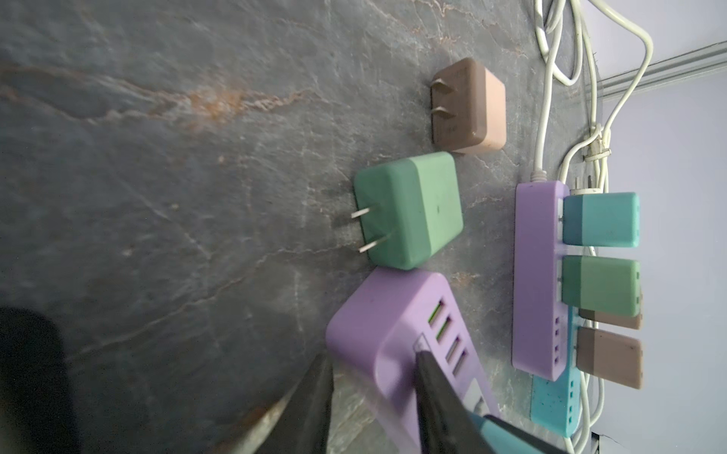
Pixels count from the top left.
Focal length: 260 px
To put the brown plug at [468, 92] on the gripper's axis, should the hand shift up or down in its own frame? The gripper should go up.
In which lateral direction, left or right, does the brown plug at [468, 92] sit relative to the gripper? It's right for the brown plug at [468, 92].
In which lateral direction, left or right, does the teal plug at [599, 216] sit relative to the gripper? It's right for the teal plug at [599, 216].
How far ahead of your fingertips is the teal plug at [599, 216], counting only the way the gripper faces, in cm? Around 12.5 centimeters forward.
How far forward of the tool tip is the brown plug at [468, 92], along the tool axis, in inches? Estimated 3.4 inches.
